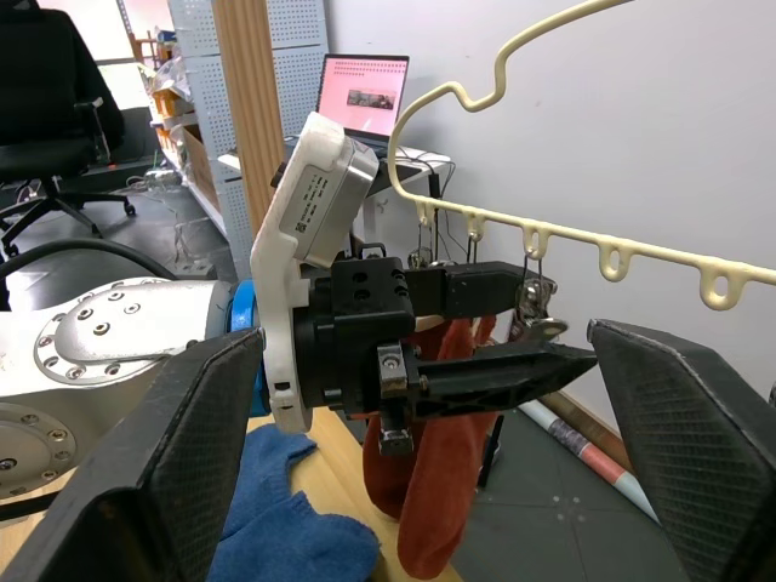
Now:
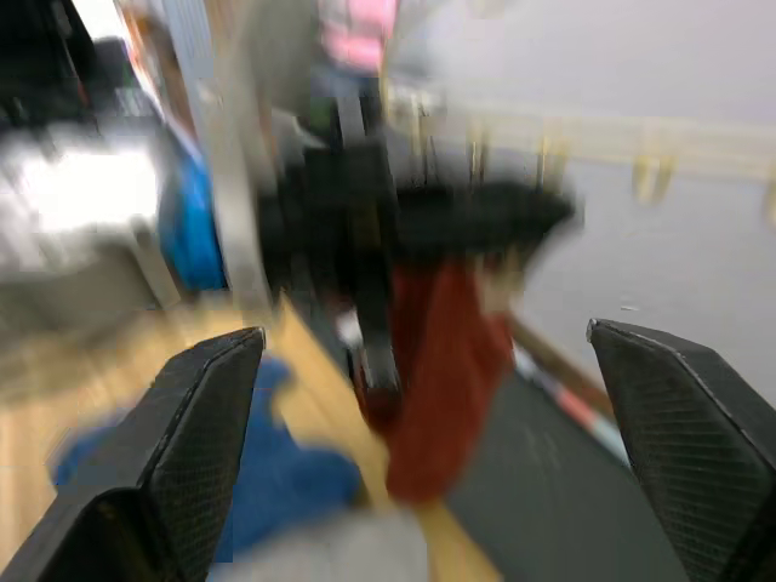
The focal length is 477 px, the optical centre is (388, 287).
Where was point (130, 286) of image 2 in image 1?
hidden
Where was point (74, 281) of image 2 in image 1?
[122, 385]
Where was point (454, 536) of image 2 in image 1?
out of view
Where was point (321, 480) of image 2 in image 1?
[341, 551]
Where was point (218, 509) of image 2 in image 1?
on the gripper
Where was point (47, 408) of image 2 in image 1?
hidden
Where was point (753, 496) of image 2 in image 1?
on the gripper
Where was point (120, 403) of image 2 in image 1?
hidden
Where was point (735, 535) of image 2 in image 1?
on the gripper
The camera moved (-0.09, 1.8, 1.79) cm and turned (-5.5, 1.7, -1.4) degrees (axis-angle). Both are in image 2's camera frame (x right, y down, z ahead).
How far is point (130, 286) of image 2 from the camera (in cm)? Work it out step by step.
Match in image 1: hidden, so can't triangulate
Estimated depth: about 15.0 cm
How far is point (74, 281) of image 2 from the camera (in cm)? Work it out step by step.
Match in image 1: (122, 385)
Lens distortion: small
Without the rotation = (122, 385) rotated by (5.5, -1.7, 1.4) degrees = (105, 333)
Shift in y = 333 - 281 = 52 px
Pixels from centre = 333 - 287 = 46 px
Depth = (focal length * move down - pixels from centre * move ahead) / shift = (477 * 1.8 - 46 * 1.79) / 52 = (858.6 - 82.34) / 52 = 776.26 / 52 = 14.9 cm
